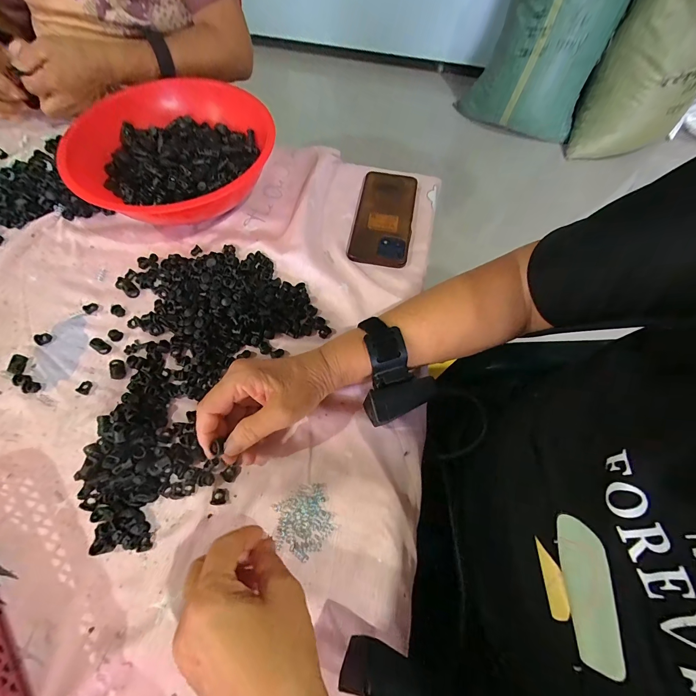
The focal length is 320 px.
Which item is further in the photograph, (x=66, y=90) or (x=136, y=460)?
(x=66, y=90)

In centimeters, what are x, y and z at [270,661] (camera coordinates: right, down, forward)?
(-4.2, 17.2, 17.7)

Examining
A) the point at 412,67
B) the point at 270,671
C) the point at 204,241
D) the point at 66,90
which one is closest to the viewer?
the point at 270,671

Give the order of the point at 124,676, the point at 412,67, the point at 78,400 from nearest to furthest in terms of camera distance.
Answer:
the point at 124,676 < the point at 78,400 < the point at 412,67

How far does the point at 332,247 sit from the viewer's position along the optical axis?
1.386 feet

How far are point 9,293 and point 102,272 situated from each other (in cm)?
10.6

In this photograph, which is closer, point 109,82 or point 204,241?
point 204,241

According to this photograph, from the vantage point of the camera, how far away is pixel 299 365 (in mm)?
290

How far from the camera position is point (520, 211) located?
5.010 feet

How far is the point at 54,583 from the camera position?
0.891 ft

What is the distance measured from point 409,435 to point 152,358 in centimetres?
28.6

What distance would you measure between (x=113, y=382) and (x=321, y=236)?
295mm

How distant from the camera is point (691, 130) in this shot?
1.279m

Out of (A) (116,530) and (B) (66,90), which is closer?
(A) (116,530)

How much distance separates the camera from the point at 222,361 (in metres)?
0.344

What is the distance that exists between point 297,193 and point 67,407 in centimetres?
37.5

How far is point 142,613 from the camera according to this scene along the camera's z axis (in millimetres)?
263

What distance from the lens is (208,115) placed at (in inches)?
18.01

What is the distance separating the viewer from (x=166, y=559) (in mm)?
279

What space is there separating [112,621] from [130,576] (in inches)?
1.18

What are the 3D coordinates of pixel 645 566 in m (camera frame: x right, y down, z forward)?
(0.156, 0.115, 0.170)

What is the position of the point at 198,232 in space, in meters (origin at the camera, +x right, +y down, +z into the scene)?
(-0.200, -0.155, 0.432)

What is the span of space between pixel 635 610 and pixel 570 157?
160.0 centimetres
